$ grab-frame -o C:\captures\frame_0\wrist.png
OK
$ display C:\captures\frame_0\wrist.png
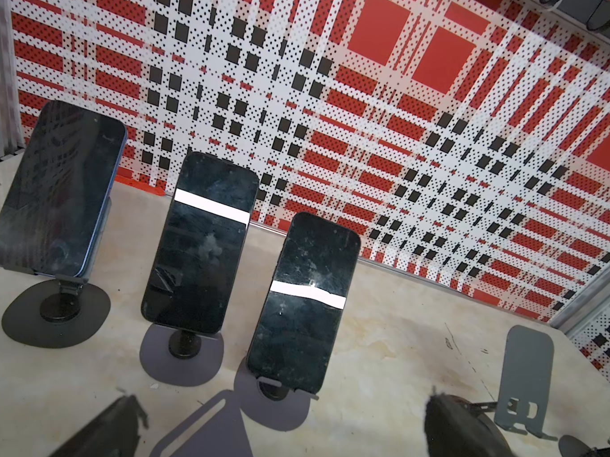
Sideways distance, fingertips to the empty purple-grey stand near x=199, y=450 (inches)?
left 1.7 in
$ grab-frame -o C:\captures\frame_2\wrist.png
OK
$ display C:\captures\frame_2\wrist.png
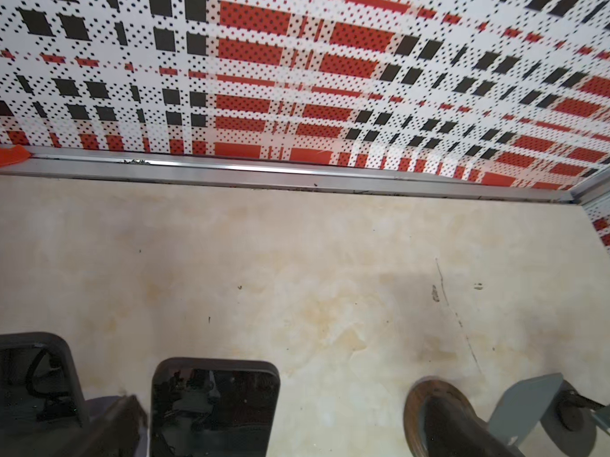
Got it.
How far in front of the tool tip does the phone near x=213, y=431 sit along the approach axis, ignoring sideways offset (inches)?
2.0 in
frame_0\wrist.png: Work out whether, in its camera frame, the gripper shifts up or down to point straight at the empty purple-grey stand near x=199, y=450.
down
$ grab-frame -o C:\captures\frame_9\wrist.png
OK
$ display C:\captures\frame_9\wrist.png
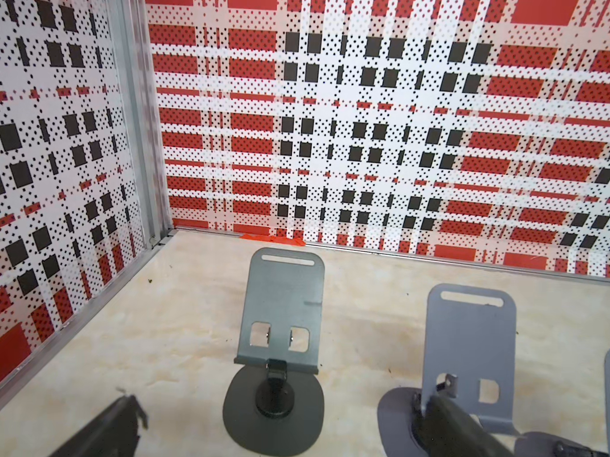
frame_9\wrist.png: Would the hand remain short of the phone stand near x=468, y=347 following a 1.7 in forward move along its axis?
yes
